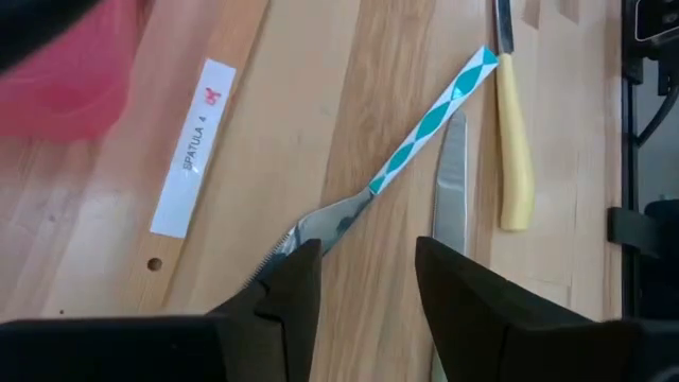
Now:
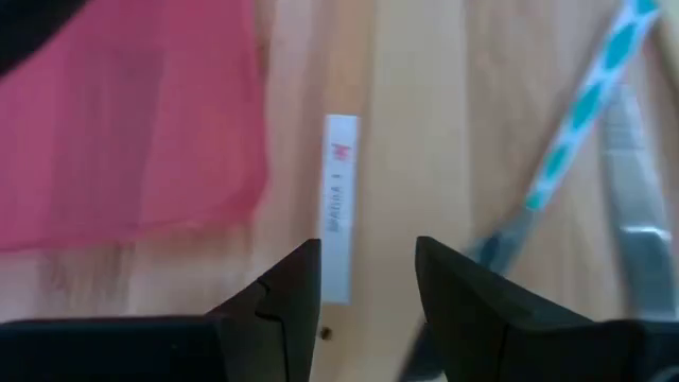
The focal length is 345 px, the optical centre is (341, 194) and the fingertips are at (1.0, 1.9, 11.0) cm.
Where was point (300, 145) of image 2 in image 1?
[171, 80]
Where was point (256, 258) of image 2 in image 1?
[96, 179]
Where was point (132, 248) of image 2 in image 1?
out of view
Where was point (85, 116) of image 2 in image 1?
out of view
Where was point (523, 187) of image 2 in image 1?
[372, 172]
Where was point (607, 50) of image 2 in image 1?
[459, 81]
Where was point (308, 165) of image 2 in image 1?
[177, 103]
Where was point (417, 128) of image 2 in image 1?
[291, 98]
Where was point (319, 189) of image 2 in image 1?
[182, 127]
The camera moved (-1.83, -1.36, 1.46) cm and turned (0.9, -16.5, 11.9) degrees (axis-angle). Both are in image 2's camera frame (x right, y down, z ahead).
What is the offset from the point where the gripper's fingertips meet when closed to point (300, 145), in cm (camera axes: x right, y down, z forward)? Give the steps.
Match in image 1: (171, 80)
Lens distortion: small
Without the rotation = (171, 80) rotated by (-0.9, 16.5, -11.9) degrees = (265, 121)
Disparity in x = 265 − 300 = -35 px
Pixels from centre = 265 − 341 = -76 px
Depth = (focal length × move right − pixels from centre × move ahead) ÷ disparity = (345 × (-1.83) − (-76) × 1.46) ÷ (-35) = (-631.35 − (-110.96)) ÷ (-35) = -520.39 ÷ (-35) = 14.9 cm
Right of the camera = (x − centre x) × depth ÷ focal length = (300 − 341) × 14.9 ÷ 345 = -1.8 cm
Down from the camera = (y − centre y) × depth ÷ focal length = (145 − 194) × 14.9 ÷ 345 = -2.1 cm
Offset = (right, down, depth) − fingertips = (-1.8, -2.1, 14.9) − (1.0, 1.9, 11.0) = (-2.8, -4.0, 3.9) cm
Between the fingers? no
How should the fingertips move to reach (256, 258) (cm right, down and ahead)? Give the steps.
Match in image 1: (96, 179)
Lens distortion: small
Without the rotation = (96, 179) rotated by (-0.9, 16.5, -11.9) degrees = (225, 221)
Disparity in y = 221 − 258 = -37 px
Pixels from centre = 221 − 194 = 27 px
Depth = (focal length × move down − pixels from centre × move ahead) ÷ disparity = (345 × (-1.36) − 27 × 1.46) ÷ (-37) = (-469.2 − 39.42) ÷ (-37) = -508.62 ÷ (-37) = 13.7 cm
Right of the camera = (x − centre x) × depth ÷ focal length = (256 − 341) × 13.7 ÷ 345 = -3.4 cm
Down from the camera = (y − centre y) × depth ÷ focal length = (258 − 194) × 13.7 ÷ 345 = 2.5 cm
Offset = (right, down, depth) − fingertips = (-3.4, 2.5, 13.7) − (1.0, 1.9, 11.0) = (-4.4, 0.6, 2.7) cm
Between the fingers? no
